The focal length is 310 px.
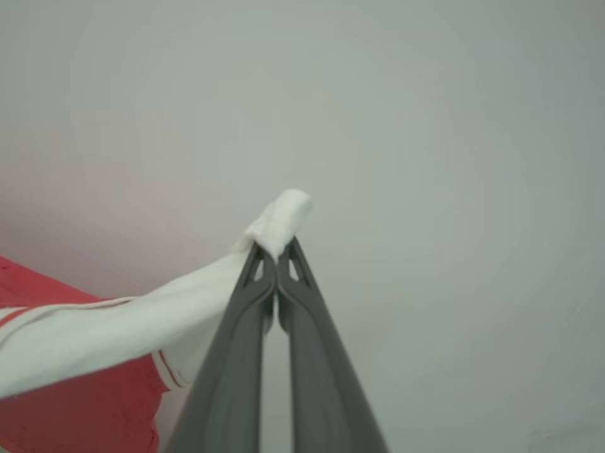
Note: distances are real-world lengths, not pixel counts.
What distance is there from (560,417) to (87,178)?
63.6cm

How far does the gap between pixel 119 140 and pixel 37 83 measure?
8.0 cm

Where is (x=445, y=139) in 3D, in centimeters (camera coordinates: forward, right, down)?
(27.7, 12.3, -7.5)

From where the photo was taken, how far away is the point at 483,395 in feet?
1.288

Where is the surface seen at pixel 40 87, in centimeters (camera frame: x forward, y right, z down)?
(23.0, -22.1, -11.8)

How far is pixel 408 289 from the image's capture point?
32.8 cm

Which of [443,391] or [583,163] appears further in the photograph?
[443,391]

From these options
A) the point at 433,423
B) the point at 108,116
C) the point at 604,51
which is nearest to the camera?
the point at 108,116

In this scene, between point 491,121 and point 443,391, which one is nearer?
point 491,121

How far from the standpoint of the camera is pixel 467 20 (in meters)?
0.264

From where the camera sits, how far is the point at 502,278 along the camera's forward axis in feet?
1.096

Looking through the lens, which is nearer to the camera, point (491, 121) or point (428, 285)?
point (491, 121)

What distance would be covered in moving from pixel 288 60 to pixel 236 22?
5.1cm

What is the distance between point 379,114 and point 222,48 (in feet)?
0.456

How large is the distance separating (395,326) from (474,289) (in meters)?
0.090

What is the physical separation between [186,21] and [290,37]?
83 mm

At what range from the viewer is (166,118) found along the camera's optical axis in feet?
0.816

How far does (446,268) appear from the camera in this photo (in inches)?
12.73

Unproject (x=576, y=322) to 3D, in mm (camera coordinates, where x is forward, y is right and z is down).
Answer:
(365, 308, 108)

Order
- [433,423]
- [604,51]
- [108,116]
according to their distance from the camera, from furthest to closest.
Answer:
[433,423] → [604,51] → [108,116]

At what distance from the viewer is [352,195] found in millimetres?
288

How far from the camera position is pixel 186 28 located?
0.228 metres

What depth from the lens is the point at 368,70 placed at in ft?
0.834
